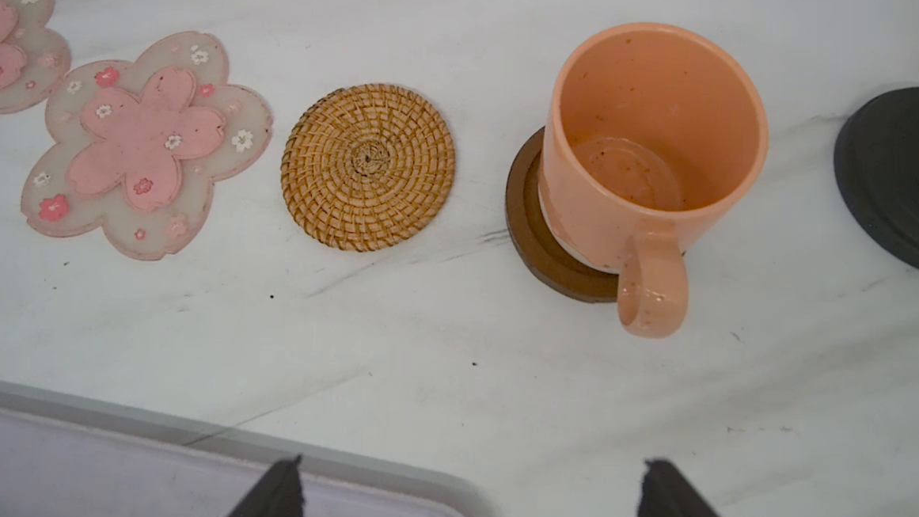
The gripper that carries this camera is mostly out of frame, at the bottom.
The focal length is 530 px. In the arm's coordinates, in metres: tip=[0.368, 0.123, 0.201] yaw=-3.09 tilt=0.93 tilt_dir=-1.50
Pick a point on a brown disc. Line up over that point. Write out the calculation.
Brown disc: at (531, 228)
Going straight down, the gripper lands at: (481, 490)
Offset right in the image ≈ 0.029 m
Offset up in the image ≈ 0.125 m
Image right, in the arm's axes = (cos(yaw), sin(yaw)) = (cos(-3.09), sin(-3.09)) = (-0.999, -0.052)
Image up, in the arm's axes = (-sin(yaw), cos(yaw)) = (0.052, -0.999)
Move = offset right × image right + offset up × image up = 0.029 × (-0.999, -0.052) + 0.125 × (0.052, -0.999) = (-0.022, -0.126) m
Goal = tip + move = (0.368, 0.123) + (-0.022, -0.126) = (0.346, -0.003) m
Distance to move = √((-0.022)² + (-0.126)²) = 0.128 m
Lined up already (within 0.02 m)? 0.128 ≥ 0.02, so no
